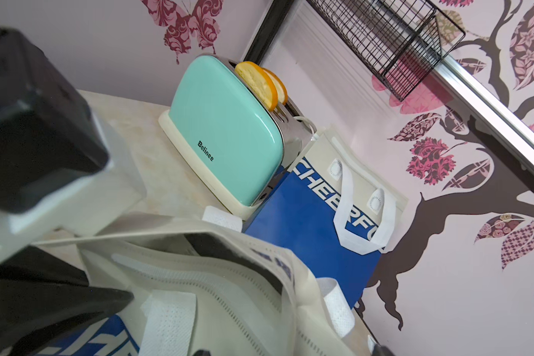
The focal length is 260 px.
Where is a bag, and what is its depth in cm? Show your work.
Position in the image: (331, 211)
Opposite edges: (284, 178), (383, 246)
Apparent size = sqrt((383 - 284)**2 + (246 - 178)**2) = 120 px
True size ~ 18.0 cm
Distance = focal length * true size / apparent size = 260 * 18.0 / 120 = 39.0 cm
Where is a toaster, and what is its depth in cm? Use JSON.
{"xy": [237, 143], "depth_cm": 45.9}
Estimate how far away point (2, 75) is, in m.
0.064
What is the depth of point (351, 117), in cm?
58.5
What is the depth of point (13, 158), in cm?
6.5
